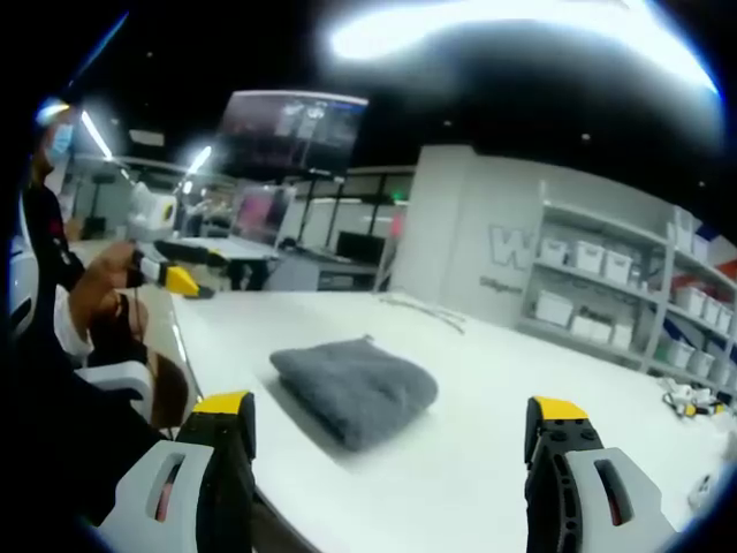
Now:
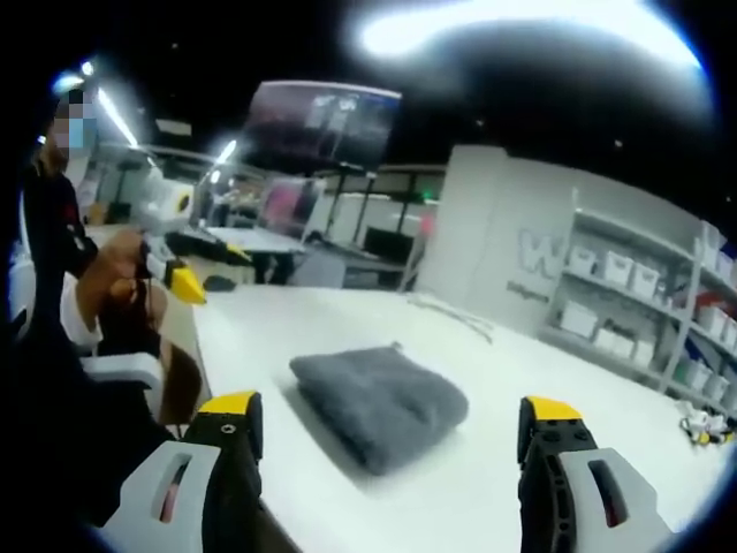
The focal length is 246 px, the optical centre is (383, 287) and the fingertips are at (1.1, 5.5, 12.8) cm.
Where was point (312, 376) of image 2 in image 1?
[291, 368]
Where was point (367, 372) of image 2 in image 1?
[341, 361]
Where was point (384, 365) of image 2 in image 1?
[356, 355]
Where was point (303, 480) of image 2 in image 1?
[286, 459]
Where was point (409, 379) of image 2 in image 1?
[380, 366]
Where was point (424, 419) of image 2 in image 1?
[395, 400]
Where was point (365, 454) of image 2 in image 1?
[341, 431]
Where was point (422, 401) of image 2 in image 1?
[393, 384]
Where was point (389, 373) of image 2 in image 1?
[361, 362]
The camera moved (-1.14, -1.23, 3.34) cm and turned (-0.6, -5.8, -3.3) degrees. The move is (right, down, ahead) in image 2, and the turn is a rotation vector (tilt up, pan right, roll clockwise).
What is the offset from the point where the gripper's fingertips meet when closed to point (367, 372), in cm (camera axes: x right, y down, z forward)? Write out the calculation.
Match in image 1: (341, 361)
Lens distortion: small
With the camera's turn undone = (341, 361) rotated by (0.6, 5.8, 3.3) degrees = (362, 355)
Disparity in y = 355 - 372 = -17 px
Pixels from centre = 355 - 287 = 68 px
Depth = (focal length * move down - pixels from centre * move ahead) / disparity = (246 * (-1.23) - 68 * 3.34) / (-17) = (-302.58 - 227.12) / (-17) = -529.7 / (-17) = 31.2 cm
Right of the camera ~ -2.1 cm
Down from the camera ~ 11.3 cm
Offset = (right, down, depth) - fingertips = (-2.1, 11.3, 31.2) - (1.1, 5.5, 12.8) = (-3.2, 5.8, 18.4) cm
Between the fingers? no
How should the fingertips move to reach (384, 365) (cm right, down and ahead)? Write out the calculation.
Match in image 1: (356, 355)
Lens distortion: too large to triangulate
Estimated depth ~ 33.5 cm
Right of the camera ~ 0.1 cm
Down from the camera ~ 11.1 cm
Offset = (right, down, depth) - fingertips = (0.1, 11.1, 33.5) - (1.1, 5.5, 12.8) = (-1.0, 5.6, 20.7) cm
Between the fingers? no
